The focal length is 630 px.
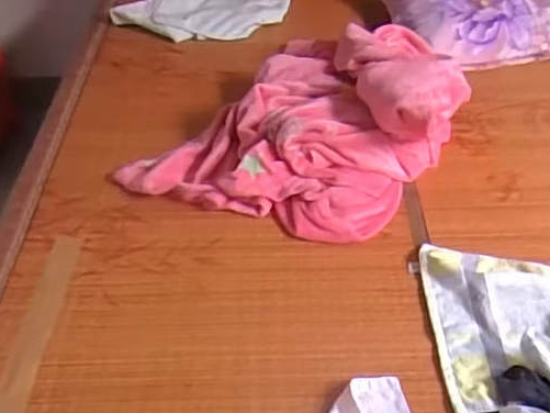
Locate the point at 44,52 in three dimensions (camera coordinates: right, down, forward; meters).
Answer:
(-0.762, -0.510, 2.113)

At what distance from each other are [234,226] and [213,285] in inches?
5.22

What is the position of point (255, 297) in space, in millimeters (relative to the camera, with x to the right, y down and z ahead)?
(-31, 145, 1008)

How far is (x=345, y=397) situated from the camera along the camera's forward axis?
33.63 inches

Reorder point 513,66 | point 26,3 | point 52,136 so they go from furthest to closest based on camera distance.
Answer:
point 26,3, point 513,66, point 52,136

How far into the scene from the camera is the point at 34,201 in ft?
3.795

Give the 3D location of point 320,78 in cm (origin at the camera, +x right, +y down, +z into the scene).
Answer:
(9.3, -26.4, 129.2)

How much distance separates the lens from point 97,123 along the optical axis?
4.414ft

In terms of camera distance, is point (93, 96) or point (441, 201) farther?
point (93, 96)

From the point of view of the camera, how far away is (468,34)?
4.941 feet

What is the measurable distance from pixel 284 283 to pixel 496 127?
62.7 centimetres

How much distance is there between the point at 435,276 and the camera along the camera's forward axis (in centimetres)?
101.7

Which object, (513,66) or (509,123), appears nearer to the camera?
(509,123)

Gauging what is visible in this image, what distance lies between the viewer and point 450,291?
996mm

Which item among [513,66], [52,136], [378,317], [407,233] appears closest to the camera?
[378,317]

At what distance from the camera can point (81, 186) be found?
3.901 feet

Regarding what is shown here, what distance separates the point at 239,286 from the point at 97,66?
753 millimetres

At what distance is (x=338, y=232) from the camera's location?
1.088 metres

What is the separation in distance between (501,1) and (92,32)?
3.401 ft

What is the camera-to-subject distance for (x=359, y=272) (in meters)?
1.044

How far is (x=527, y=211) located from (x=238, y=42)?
0.845 meters

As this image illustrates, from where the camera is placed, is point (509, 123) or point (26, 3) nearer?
point (509, 123)

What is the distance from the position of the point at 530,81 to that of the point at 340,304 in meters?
0.832
